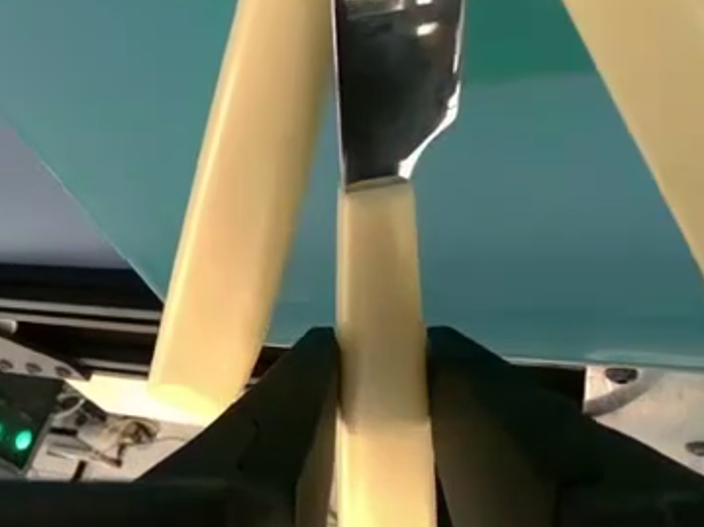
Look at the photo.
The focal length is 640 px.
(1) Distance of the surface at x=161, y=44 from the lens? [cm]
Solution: Around 15.9 centimeters.
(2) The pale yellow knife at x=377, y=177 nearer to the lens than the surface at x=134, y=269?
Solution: Yes
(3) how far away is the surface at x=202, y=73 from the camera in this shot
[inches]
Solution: 6.5 inches from the camera.
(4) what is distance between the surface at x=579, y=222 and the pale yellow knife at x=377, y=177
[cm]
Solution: Around 11.1 centimeters, point to point.
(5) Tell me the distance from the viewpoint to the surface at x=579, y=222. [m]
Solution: 0.185 meters, roughly.
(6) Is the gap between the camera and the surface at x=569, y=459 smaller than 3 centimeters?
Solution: No
